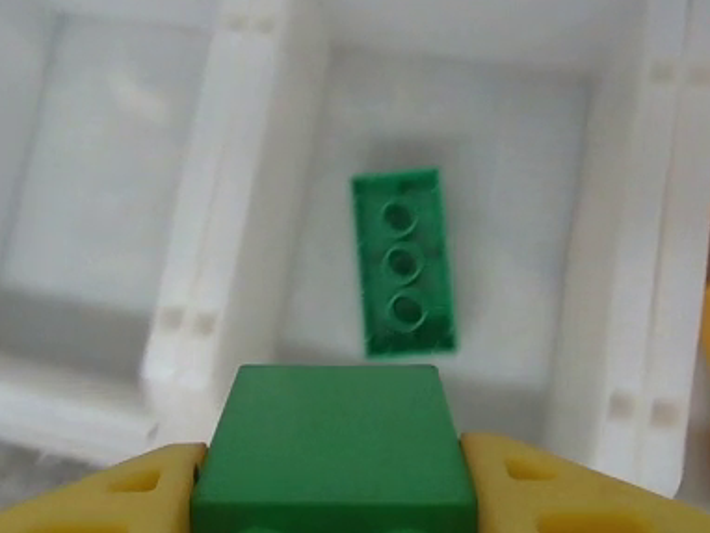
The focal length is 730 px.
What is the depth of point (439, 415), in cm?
9.2
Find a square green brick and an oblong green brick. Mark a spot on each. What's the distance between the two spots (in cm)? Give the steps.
Square green brick: at (328, 454), depth ≈ 8.3 cm
Oblong green brick: at (400, 262), depth ≈ 25.2 cm
Gap across the image ≈ 2.8 cm
Depth gap = 25.2 − 8.3 = 16.9 cm
Total distance = √(gap across the image² + depth gap²) = √(2.8² + 16.9²) = 17.1 cm
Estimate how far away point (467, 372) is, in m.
0.261
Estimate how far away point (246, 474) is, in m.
0.079
